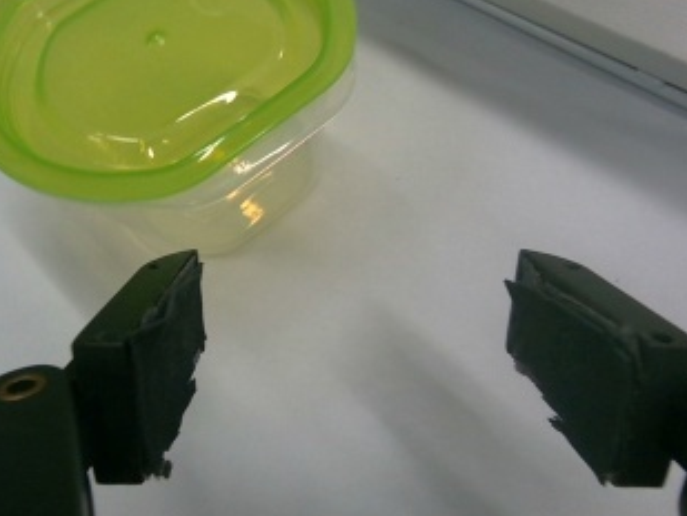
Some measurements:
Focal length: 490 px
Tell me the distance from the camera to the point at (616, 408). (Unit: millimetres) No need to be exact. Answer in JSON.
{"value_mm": 72}
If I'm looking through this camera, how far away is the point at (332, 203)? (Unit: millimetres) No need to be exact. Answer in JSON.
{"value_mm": 171}
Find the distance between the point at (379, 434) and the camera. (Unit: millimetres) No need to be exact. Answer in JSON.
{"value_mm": 137}
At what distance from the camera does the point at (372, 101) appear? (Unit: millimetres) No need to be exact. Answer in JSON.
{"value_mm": 191}
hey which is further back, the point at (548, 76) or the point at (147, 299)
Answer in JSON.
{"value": "point at (548, 76)"}
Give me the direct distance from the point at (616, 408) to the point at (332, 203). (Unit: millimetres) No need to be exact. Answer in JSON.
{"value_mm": 116}
